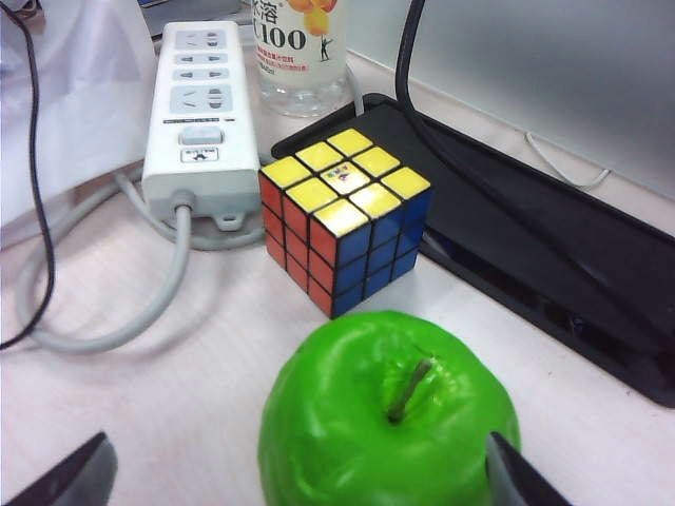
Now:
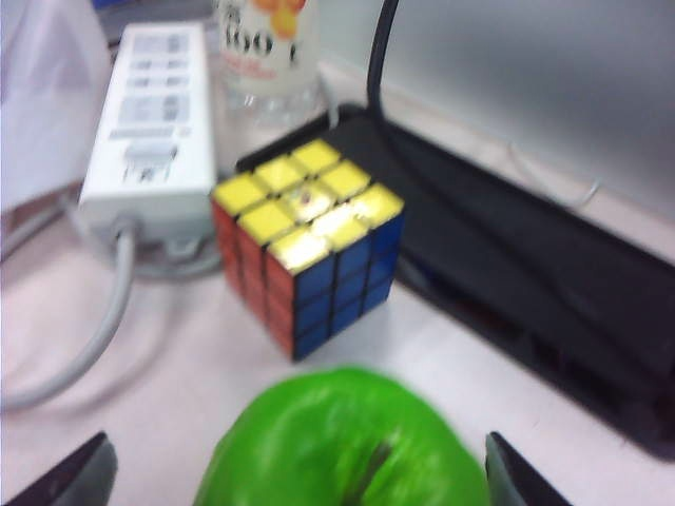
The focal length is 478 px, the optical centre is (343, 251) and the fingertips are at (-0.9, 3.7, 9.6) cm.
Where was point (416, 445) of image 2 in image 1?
[449, 367]
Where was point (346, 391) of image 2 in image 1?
[390, 326]
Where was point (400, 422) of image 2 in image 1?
[436, 350]
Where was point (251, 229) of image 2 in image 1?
[297, 200]
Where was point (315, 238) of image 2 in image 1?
[355, 207]
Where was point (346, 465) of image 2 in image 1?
[392, 381]
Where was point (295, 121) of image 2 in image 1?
[324, 111]
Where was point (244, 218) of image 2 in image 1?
[290, 191]
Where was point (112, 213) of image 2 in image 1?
[170, 189]
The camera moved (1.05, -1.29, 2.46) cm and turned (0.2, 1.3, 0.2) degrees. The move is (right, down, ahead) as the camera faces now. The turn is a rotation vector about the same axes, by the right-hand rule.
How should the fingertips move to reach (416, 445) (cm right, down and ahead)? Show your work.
Same point in image 1: (449, 367)
Lens distortion: small
Corrected for the turn = (449, 367) rotated by (-0.2, -1.3, -0.2) degrees = (438, 368)
Shift in y = 368 - 445 = -77 px
Pixels from centre = 368 - 251 = 117 px
Depth = (focal length · move down - pixels from centre · move ahead) / shift = (478 · (-1.29) - 117 · 2.46) / (-77) = (-616.62 - 287.82) / (-77) = -904.44 / (-77) = 11.7 cm
Right of the camera = (x - centre x) · depth / focal length = (416 - 343) · 11.7 / 478 = 1.8 cm
Down from the camera = (y - centre y) · depth / focal length = (445 - 251) · 11.7 / 478 = 4.7 cm
Offset = (right, down, depth) - fingertips = (1.8, 4.7, 11.7) - (-0.9, 3.7, 9.6) = (2.7, 1.0, 2.1) cm
If I closed now, would that point be between the fingertips? no
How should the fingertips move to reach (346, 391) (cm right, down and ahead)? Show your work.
Same point in image 1: (390, 326)
Lens distortion: small
Corrected for the turn = (390, 326) rotated by (-0.2, -1.3, -0.2) degrees = (379, 327)
Shift in y = 327 - 391 = -64 px
Pixels from centre = 327 - 251 = 76 px
Depth = (focal length · move down - pixels from centre · move ahead) / shift = (478 · (-1.29) - 76 · 2.46) / (-64) = (-616.62 - 186.96) / (-64) = -803.58 / (-64) = 12.6 cm
Right of the camera = (x - centre x) · depth / focal length = (346 - 343) · 12.6 / 478 = 0.1 cm
Down from the camera = (y - centre y) · depth / focal length = (391 - 251) · 12.6 / 478 = 3.7 cm
Offset = (right, down, depth) - fingertips = (0.1, 3.7, 12.6) - (-0.9, 3.7, 9.6) = (1.0, 0.0, 3.0) cm
If I closed now, would that point be between the fingertips? no
